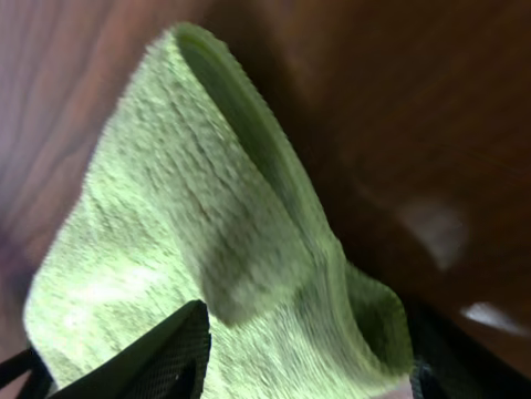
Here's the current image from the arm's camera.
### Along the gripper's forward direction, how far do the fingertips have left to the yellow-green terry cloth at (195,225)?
0.5 in ahead.

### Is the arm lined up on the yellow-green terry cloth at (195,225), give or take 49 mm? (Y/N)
Y

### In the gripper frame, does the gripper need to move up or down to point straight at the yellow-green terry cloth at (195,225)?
Move up.

